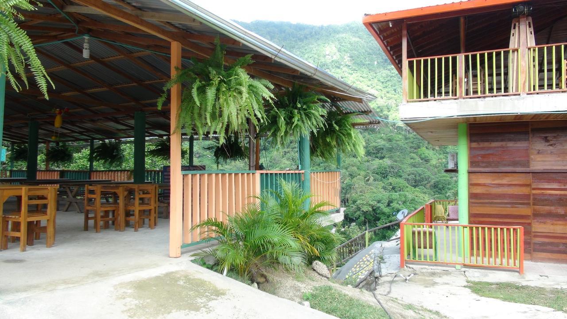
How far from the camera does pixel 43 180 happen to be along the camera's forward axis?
1023cm

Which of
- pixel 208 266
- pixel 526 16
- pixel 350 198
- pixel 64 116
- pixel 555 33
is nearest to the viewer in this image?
pixel 208 266

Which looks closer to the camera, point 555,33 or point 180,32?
point 180,32

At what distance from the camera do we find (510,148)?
7242mm

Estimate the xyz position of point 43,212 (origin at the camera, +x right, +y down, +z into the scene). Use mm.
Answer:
(-3086, 687, 4891)

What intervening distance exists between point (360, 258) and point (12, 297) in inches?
255

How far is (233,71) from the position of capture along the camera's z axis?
4.41 m

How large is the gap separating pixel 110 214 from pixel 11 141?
13042 mm

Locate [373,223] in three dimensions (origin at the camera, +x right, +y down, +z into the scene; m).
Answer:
(4.99, 3.52, 21.03)

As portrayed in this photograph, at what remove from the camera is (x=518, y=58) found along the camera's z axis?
6410 millimetres

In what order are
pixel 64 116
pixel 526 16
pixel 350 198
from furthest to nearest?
pixel 350 198
pixel 64 116
pixel 526 16

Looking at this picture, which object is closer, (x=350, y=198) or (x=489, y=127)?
(x=489, y=127)

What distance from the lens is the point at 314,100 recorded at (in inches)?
269

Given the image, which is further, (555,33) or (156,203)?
(555,33)

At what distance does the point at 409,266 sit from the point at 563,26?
19.4 feet

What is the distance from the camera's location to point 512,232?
659 centimetres

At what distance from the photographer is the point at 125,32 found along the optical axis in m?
5.57

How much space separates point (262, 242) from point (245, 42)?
244 cm

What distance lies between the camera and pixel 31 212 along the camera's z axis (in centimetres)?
486

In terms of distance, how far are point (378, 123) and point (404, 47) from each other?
3.80 meters

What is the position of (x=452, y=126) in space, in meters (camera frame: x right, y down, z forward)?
(3.51, -0.68, 7.88)

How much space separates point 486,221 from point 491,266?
0.95 meters

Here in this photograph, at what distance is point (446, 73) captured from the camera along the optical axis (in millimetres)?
8555
